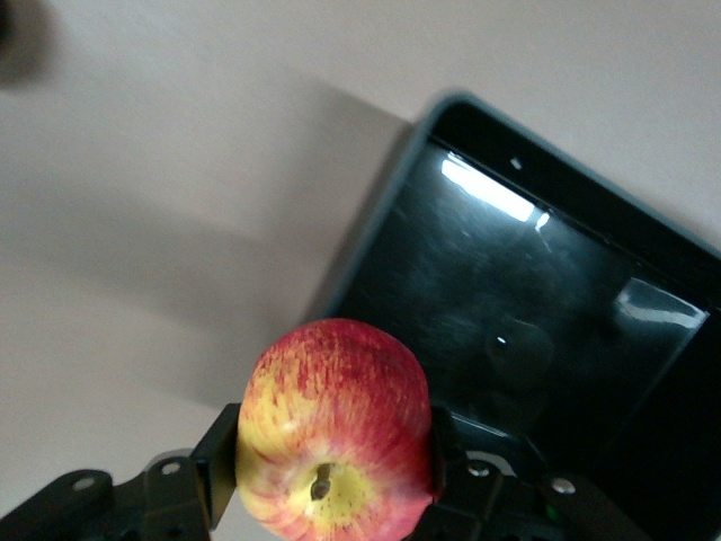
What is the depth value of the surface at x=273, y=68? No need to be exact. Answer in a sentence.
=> The distance from the camera to the surface at x=273, y=68 is 27 centimetres.
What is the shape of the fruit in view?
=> The fruit is roundish.
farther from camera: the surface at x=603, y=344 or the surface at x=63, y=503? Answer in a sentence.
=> Out of the surface at x=603, y=344 and the surface at x=63, y=503, the one further from the camera is the surface at x=603, y=344.
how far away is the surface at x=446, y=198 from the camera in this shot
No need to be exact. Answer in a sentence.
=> Seen from the camera, the surface at x=446, y=198 lies at a depth of 31 centimetres.
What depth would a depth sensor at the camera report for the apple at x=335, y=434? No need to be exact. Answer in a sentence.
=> The image puts the apple at x=335, y=434 at a depth of 13 centimetres.
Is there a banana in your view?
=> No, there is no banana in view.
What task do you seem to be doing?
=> Moving an apple with the gripper
